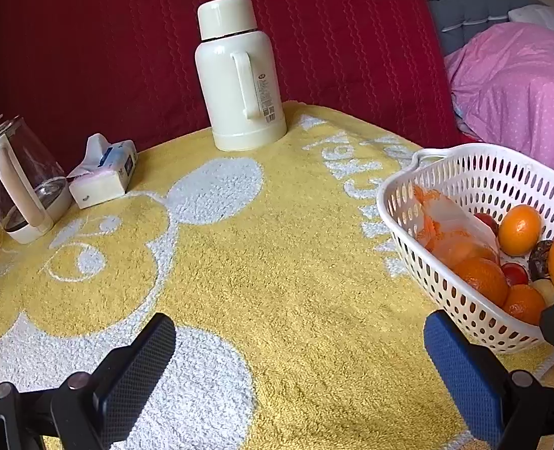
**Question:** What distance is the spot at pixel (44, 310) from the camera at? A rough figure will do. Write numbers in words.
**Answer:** Eleven inches

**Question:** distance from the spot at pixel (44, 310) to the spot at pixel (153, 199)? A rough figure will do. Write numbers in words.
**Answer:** Eight inches

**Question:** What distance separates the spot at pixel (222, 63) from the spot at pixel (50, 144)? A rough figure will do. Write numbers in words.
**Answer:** Thirty-two inches

